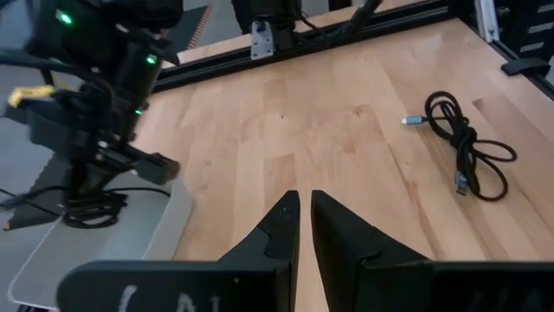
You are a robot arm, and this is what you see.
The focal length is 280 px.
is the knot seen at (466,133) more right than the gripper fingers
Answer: yes
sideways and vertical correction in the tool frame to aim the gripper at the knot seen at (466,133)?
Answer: right 226 mm; down 36 mm
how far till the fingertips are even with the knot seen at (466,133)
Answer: about 247 mm
